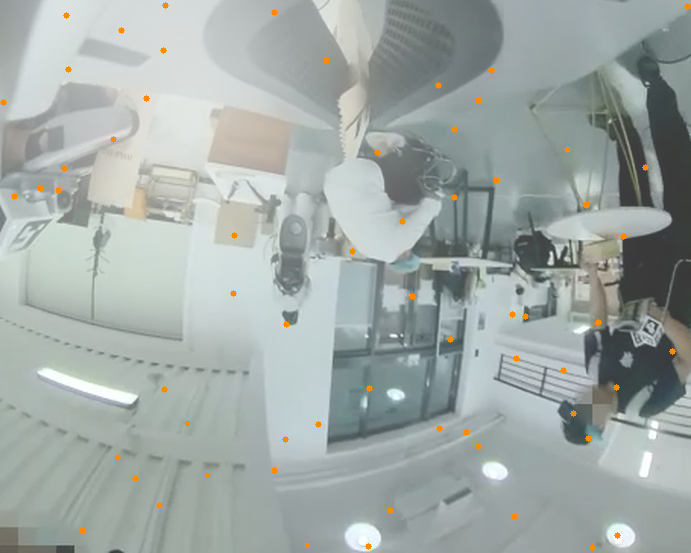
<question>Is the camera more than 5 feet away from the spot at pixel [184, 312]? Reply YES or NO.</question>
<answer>YES.</answer>
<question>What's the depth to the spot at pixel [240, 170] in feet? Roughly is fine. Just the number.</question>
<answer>3</answer>
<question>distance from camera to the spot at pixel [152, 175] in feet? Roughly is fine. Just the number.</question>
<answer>8</answer>
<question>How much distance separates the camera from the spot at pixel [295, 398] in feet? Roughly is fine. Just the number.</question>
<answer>12</answer>
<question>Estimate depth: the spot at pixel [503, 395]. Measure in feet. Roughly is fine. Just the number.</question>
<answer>17</answer>
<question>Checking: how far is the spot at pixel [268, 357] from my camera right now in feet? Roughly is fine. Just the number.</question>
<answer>12</answer>
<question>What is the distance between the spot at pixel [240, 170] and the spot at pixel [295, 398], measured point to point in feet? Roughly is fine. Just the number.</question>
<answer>12</answer>
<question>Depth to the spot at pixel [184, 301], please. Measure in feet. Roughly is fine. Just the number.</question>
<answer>10</answer>
